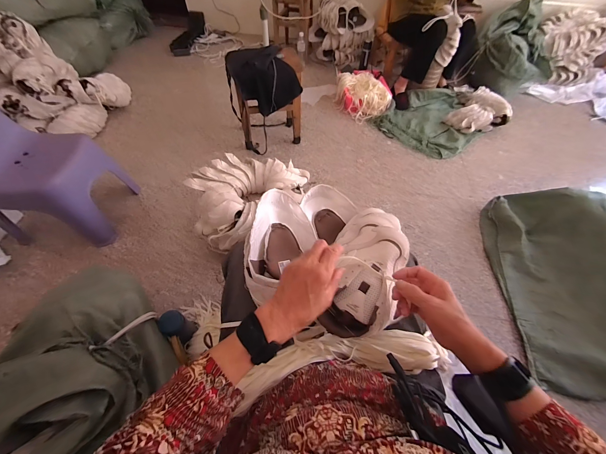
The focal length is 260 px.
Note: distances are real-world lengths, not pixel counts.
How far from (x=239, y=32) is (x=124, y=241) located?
204.6cm

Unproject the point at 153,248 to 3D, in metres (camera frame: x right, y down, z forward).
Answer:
(-0.626, 0.087, 1.074)

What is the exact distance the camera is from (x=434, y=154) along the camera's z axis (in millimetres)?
1459

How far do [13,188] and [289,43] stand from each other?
2140 millimetres

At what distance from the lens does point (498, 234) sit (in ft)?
3.759

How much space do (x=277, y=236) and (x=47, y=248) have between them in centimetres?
115.6

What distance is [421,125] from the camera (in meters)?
1.579

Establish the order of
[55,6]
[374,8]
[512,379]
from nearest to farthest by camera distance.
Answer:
[512,379]
[55,6]
[374,8]

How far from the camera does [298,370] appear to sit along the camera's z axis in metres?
0.453

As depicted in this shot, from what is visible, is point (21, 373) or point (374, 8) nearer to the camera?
point (21, 373)

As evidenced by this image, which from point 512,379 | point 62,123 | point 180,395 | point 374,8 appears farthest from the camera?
point 374,8

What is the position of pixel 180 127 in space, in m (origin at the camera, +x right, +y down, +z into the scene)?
(-0.730, -0.594, 1.528)

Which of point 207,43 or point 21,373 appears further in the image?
point 207,43

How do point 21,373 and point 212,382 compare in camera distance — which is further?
point 21,373

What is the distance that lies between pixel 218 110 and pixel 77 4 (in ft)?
3.471

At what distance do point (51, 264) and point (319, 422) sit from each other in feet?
3.893

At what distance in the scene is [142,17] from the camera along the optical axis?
1.960 m

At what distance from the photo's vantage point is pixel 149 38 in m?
2.034

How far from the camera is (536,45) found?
5.563 ft

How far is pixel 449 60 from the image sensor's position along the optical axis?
5.156 ft

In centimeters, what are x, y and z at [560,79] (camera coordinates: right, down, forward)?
(191.1, -109.7, 191.3)

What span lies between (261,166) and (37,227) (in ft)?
3.090

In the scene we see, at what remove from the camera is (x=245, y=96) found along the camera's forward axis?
118.5 centimetres
